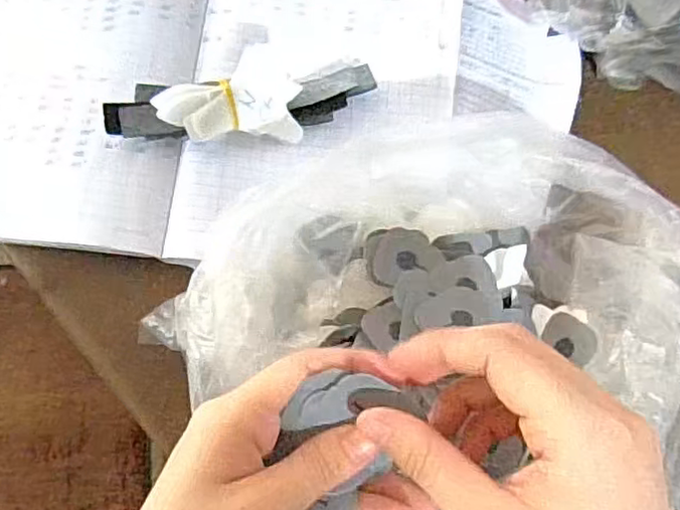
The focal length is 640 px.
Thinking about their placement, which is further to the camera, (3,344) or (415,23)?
(3,344)

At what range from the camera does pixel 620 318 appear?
34.5 centimetres

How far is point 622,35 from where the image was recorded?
414 millimetres

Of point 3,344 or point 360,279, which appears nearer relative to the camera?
point 360,279

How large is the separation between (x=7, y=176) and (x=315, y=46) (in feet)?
0.743

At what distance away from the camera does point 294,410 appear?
0.252 metres

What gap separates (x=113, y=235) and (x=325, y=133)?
15.4 cm

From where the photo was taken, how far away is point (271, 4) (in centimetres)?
45.6

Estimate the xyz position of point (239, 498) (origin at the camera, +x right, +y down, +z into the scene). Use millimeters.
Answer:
(-37, 88, 229)

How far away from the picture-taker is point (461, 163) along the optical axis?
15.81 inches

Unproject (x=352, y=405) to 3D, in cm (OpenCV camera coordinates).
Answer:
(0.4, 5.8, 25.1)

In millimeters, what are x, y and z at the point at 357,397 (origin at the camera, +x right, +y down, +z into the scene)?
(6, 55, 251)

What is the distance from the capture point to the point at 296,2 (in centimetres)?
46.1

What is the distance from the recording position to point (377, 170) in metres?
0.377

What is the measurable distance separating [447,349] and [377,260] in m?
0.126

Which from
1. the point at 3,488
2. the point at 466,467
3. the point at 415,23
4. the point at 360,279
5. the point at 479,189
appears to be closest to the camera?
the point at 466,467

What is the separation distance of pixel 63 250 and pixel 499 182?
0.271 meters

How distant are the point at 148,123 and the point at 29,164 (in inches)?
3.27

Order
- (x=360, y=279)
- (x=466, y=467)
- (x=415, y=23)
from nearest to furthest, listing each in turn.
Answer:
(x=466, y=467), (x=360, y=279), (x=415, y=23)

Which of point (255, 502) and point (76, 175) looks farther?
point (76, 175)

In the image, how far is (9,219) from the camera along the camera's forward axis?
375 millimetres

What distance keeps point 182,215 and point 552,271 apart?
0.230 meters

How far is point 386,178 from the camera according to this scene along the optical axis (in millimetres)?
382
